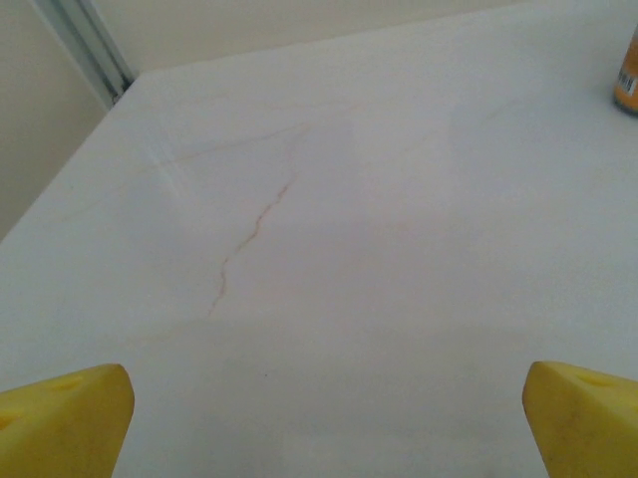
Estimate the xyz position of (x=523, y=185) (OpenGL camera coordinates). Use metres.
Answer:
(0.109, 0.028, -0.207)

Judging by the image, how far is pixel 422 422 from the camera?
14.1cm

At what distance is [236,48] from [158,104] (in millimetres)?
114

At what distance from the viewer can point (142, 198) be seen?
275 mm

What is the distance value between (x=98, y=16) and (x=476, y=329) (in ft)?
1.601

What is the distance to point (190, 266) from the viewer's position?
8.65 inches

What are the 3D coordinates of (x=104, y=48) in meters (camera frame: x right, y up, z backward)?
(-0.245, 0.216, -0.441)

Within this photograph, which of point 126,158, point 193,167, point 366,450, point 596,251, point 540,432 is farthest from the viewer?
point 126,158

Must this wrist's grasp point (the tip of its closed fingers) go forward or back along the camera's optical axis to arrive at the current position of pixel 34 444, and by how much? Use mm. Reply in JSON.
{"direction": "back", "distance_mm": 28}

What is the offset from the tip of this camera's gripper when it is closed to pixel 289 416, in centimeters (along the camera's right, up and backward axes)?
(-1.3, -3.5, -6.0)

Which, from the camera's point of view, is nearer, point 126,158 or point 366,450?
point 366,450

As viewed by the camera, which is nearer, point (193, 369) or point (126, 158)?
point (193, 369)

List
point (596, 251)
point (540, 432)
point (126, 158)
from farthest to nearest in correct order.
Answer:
point (126, 158)
point (596, 251)
point (540, 432)

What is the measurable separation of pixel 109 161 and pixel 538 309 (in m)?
0.323

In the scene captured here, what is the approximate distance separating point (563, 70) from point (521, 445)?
9.98 inches

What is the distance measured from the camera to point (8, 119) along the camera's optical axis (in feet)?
1.144

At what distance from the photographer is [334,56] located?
0.361 metres

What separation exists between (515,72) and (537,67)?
16mm

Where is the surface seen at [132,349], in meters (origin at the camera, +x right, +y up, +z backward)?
(-0.092, -0.054, -0.190)

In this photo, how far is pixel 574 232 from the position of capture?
0.595 ft

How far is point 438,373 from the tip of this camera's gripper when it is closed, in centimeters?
7.5

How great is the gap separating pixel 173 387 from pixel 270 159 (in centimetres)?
16.0

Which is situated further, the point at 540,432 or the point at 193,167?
the point at 193,167

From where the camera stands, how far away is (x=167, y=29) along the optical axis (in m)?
0.422

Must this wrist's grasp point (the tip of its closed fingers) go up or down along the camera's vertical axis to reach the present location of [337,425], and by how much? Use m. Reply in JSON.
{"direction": "down", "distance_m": 0.036}

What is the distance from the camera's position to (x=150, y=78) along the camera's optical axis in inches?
16.77

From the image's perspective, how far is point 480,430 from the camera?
13.6cm
